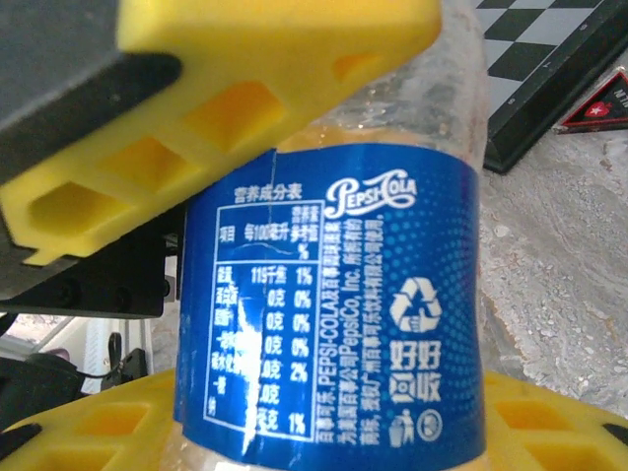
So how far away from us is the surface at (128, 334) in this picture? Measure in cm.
51.1
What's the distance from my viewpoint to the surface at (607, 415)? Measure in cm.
6.4
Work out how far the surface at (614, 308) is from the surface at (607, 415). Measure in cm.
19.9
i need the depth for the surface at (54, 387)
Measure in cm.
32.5
